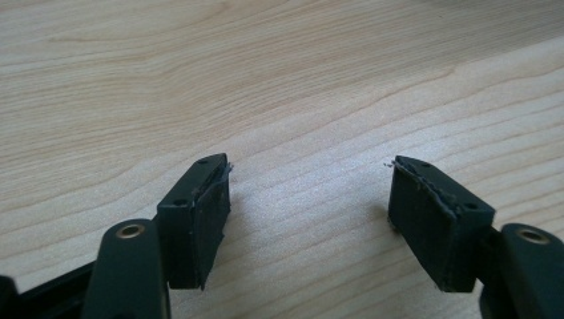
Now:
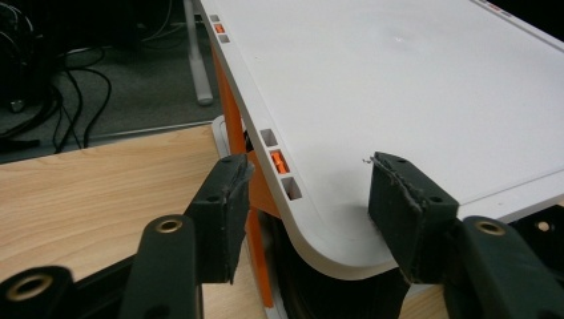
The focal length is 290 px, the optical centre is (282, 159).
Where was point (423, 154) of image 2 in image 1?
out of view
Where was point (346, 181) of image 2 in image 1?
moved
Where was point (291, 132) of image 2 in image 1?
out of view
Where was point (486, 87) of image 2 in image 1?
out of view
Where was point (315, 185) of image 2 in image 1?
moved
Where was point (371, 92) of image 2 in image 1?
out of view
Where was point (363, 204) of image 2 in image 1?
moved
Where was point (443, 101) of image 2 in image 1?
out of view
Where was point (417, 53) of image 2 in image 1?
out of view
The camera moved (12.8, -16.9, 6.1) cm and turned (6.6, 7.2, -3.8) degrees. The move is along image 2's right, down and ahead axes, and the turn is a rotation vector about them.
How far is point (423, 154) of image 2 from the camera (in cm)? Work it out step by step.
In image 1: out of view, so can't triangulate
Depth ≈ 16.4 cm
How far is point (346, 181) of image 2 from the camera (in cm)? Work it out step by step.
In image 1: it moved, so can't triangulate
Depth ≈ 13.9 cm
